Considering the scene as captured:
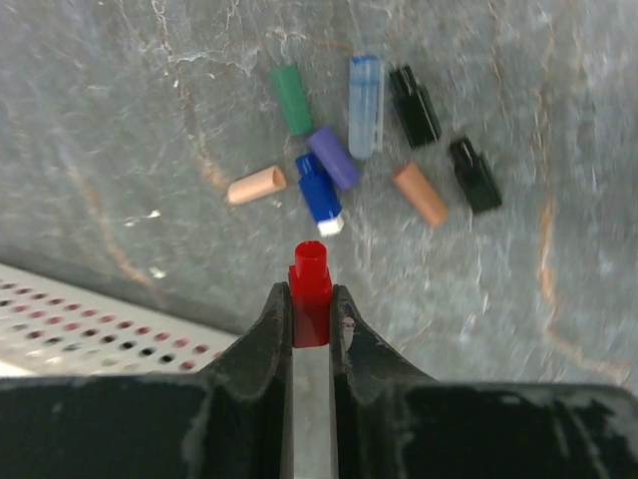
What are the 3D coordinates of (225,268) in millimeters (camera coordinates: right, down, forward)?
(-59, 19, 271)

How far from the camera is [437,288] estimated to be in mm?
229

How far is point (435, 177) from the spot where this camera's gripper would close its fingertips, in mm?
89

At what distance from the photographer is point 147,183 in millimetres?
257

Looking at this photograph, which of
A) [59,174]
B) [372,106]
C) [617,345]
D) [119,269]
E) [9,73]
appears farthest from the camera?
[119,269]

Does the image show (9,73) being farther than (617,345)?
Yes

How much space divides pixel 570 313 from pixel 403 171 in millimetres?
112

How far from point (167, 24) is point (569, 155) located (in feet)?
0.62

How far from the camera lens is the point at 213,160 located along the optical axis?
234 mm

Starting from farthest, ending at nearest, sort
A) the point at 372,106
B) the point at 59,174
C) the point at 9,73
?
the point at 59,174, the point at 9,73, the point at 372,106

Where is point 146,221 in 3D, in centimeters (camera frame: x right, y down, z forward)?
(-11.0, -1.2, 27.3)

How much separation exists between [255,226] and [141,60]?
0.10 metres

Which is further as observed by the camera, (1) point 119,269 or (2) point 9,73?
(1) point 119,269

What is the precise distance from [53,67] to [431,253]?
230 millimetres

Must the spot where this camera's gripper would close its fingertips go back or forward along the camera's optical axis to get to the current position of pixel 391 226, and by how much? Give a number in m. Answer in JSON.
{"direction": "forward", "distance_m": 0.070}

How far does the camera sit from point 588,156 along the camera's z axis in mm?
175

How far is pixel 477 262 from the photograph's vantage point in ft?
0.70

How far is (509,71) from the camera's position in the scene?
0.555ft

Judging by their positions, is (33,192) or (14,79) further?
(33,192)

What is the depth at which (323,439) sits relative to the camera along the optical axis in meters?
0.33

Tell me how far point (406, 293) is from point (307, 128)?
104 millimetres

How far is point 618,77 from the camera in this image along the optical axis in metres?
0.16

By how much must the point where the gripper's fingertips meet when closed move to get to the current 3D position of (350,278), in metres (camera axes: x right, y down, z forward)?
(0.019, 0.003, 0.095)

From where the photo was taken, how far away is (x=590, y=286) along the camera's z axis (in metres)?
0.20

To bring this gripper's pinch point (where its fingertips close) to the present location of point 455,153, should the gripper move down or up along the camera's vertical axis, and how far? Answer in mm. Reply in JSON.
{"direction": "up", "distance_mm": 56}

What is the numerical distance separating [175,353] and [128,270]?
0.07m

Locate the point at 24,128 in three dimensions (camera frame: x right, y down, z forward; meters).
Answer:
(-0.184, -0.070, 0.267)
